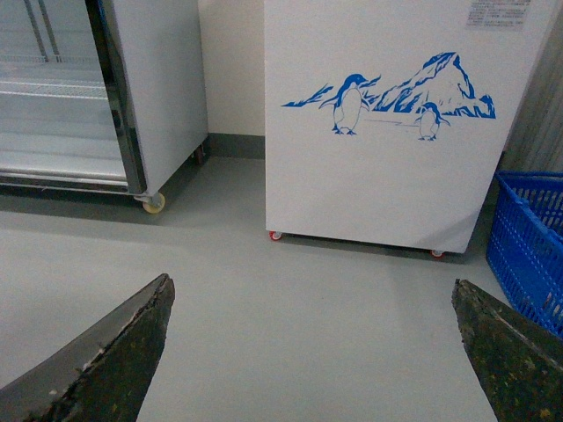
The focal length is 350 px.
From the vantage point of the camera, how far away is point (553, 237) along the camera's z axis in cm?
64.5

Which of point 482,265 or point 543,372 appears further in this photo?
point 482,265

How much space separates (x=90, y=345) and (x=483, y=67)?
0.751 meters

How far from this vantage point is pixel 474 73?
637 millimetres

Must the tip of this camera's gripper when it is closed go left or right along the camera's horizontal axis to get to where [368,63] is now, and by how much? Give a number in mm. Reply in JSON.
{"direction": "right", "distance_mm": 154}

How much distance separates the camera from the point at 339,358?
69.2 centimetres

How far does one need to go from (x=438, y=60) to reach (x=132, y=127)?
66.9cm

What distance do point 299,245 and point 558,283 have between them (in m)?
0.551

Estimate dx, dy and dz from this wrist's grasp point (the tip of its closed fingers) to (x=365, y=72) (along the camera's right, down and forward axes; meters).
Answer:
(0.152, -0.296, 0.567)

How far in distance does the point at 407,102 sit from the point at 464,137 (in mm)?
137

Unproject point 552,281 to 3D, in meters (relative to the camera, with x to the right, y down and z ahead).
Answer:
(0.498, 0.121, 0.639)

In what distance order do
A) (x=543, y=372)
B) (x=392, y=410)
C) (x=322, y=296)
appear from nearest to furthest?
1. (x=543, y=372)
2. (x=392, y=410)
3. (x=322, y=296)

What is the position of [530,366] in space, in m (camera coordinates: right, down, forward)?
(0.052, 0.031, 0.072)

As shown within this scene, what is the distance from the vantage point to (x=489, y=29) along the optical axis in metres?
0.602

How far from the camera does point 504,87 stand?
639 millimetres

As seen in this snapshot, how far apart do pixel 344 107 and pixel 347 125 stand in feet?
0.123

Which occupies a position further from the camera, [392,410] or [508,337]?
[392,410]

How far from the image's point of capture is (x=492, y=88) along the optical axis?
0.644 m

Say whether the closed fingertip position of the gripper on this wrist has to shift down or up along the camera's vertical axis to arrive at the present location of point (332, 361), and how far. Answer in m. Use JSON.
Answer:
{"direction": "down", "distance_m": 0.262}

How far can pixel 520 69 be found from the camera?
620 mm

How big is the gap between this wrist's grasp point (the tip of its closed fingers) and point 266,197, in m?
0.753

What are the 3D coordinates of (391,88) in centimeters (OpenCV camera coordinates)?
(21.2, -24.7, 67.6)

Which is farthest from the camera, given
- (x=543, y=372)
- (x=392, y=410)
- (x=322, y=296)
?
(x=322, y=296)

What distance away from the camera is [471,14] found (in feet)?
1.963

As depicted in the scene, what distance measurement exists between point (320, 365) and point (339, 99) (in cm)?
52.4

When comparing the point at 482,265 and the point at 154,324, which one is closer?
the point at 154,324

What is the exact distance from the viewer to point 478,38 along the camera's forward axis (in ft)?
2.002
